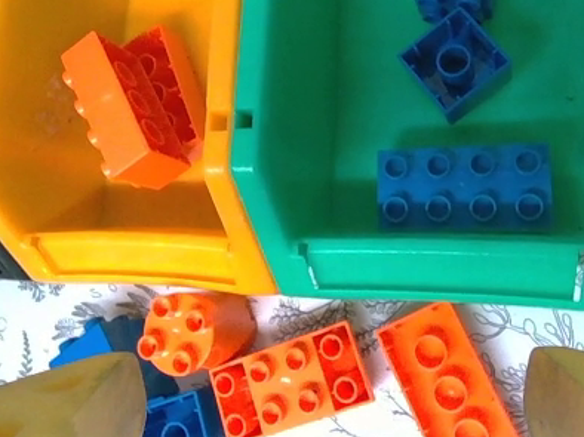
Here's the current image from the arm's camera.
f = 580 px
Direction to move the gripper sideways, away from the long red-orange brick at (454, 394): left.
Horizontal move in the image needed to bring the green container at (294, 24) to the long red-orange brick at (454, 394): right.
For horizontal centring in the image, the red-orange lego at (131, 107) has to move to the right.
